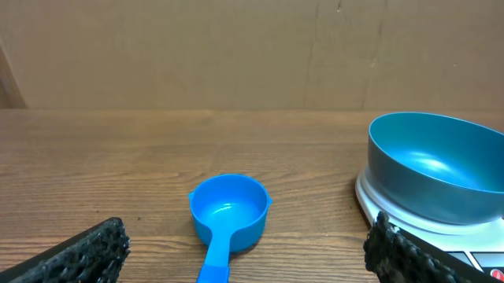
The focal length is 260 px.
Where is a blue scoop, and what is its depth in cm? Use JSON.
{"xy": [230, 199], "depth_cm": 32.7}
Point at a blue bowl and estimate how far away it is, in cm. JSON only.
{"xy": [436, 153], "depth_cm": 35.7}
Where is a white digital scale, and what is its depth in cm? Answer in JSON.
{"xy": [471, 242], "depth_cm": 26.9}
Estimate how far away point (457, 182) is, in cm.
33.0
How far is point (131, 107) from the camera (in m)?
0.614
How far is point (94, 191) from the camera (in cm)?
35.8
